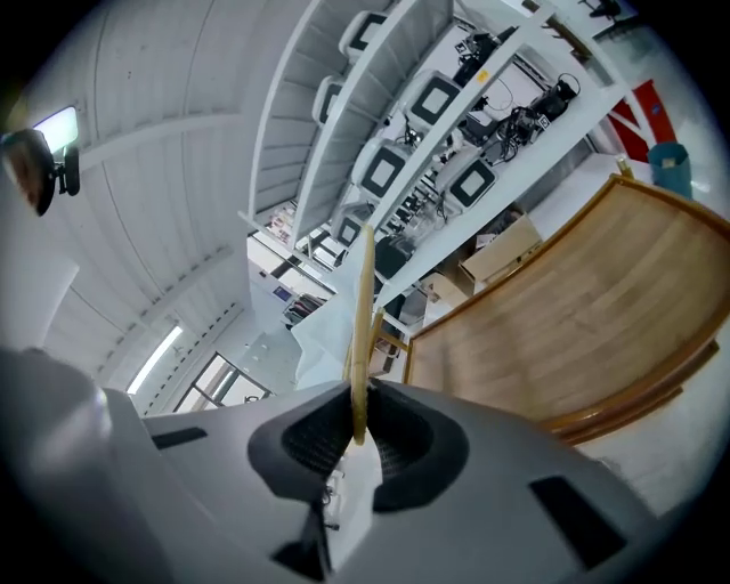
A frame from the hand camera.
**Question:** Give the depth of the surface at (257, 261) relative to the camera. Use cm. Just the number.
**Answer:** 446.1

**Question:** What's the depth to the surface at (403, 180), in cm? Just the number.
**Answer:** 66.2

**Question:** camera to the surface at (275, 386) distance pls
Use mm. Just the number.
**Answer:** 2897

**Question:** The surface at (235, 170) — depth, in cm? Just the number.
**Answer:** 143.3

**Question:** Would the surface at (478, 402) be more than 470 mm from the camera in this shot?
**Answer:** No

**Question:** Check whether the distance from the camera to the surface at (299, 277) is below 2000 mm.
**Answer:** No

